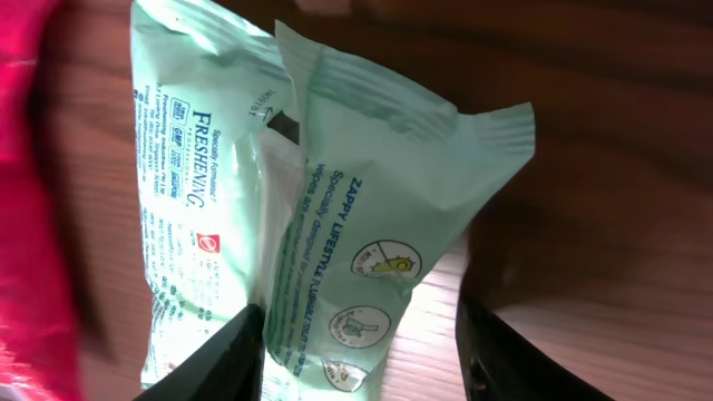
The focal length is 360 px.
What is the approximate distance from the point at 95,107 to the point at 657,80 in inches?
5.49

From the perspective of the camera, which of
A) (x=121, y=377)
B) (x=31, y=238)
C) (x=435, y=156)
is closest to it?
(x=435, y=156)

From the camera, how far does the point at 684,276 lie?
0.080 meters

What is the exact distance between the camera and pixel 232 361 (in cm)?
7.2

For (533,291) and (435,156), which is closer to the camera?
(435,156)

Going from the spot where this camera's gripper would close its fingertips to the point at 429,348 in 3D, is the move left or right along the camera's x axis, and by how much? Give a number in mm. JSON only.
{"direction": "right", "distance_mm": 22}

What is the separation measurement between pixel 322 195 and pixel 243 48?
0.036 metres

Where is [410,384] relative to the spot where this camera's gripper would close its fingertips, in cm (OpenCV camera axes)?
(1.8, 2.3, 1.6)

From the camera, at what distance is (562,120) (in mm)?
75

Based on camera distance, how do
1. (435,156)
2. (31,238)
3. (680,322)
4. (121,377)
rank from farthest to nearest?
(121,377) → (31,238) → (680,322) → (435,156)

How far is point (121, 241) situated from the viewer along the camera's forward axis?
12.2 cm

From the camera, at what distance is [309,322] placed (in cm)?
7.6

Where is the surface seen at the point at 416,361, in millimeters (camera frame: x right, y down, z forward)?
(19, 48, 107)

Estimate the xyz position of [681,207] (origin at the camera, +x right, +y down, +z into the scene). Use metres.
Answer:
(0.069, 0.002, 0.075)

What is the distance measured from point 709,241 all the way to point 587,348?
1.44 inches

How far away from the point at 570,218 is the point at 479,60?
0.041 meters

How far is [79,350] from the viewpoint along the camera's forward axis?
15.1 centimetres

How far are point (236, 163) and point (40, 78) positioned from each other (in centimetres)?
8.3

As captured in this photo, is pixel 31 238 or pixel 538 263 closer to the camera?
pixel 538 263

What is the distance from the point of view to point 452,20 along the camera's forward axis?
0.244 feet

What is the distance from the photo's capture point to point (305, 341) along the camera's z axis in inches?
3.10

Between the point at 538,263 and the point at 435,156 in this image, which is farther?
the point at 538,263

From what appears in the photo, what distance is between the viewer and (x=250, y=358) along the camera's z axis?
8.1 centimetres

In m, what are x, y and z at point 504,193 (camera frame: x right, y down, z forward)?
(0.035, -0.001, 0.084)

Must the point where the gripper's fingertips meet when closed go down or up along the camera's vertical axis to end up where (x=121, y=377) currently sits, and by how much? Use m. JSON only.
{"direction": "down", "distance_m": 0.040}

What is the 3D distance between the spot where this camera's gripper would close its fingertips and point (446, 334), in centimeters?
2.7

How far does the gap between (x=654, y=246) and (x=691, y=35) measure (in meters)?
0.043
